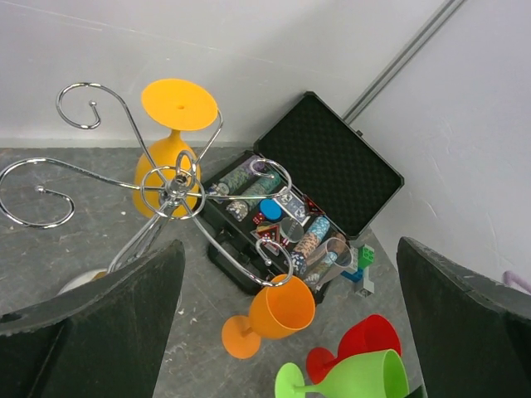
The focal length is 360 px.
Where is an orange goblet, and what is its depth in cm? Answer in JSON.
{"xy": [283, 307], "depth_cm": 57.1}
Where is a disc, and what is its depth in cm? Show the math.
Pixel: (241, 346)
Endpoints: (227, 320), (251, 356)
Span in the image = sqrt((251 - 227)**2 + (356 - 320)**2) = 43 px
Actual span ~ 7.3 cm
Depth = focal length * actual span / span in the image = 360 * 7.3 / 43 = 61.1 cm
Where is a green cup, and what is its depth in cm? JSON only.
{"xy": [368, 376], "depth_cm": 43.6}
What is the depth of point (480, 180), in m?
0.844
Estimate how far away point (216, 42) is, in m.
0.646
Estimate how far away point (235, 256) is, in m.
0.694
